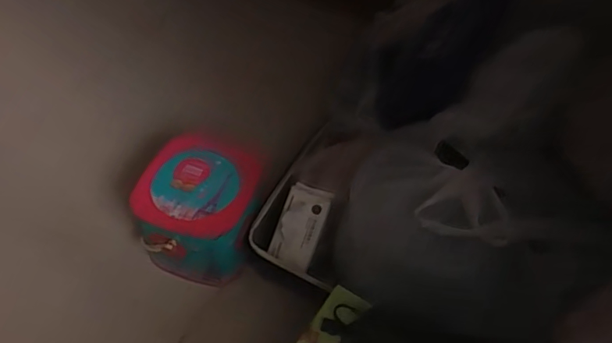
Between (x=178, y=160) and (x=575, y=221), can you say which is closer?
(x=575, y=221)

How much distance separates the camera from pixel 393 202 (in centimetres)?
97.2

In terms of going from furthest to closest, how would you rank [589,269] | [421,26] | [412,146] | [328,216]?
1. [421,26]
2. [328,216]
3. [412,146]
4. [589,269]

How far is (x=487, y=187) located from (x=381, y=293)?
0.297 meters

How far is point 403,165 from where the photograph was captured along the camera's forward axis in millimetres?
1013

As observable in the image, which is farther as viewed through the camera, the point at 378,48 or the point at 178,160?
the point at 378,48

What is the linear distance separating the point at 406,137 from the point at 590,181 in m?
0.355

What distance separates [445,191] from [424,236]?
102 millimetres

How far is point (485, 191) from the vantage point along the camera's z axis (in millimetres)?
946

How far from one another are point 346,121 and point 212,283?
1.779 feet

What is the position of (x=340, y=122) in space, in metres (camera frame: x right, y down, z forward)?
(0.093, -0.130, 1.388)

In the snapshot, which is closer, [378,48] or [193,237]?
[193,237]

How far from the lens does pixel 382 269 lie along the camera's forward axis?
1.023m

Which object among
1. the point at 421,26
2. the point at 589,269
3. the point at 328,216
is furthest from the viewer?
the point at 421,26

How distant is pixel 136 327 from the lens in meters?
1.288

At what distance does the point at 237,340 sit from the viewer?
1111 millimetres

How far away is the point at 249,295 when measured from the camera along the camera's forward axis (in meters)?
1.154

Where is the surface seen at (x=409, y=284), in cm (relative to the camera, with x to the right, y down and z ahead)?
(20.2, 22.0, 101.2)

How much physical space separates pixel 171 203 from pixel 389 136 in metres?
0.500

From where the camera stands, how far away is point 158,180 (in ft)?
3.799

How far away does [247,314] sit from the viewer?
44.64 inches

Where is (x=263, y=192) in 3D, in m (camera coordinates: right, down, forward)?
(-0.100, 0.050, 1.218)

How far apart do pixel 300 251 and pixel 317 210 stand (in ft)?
0.338
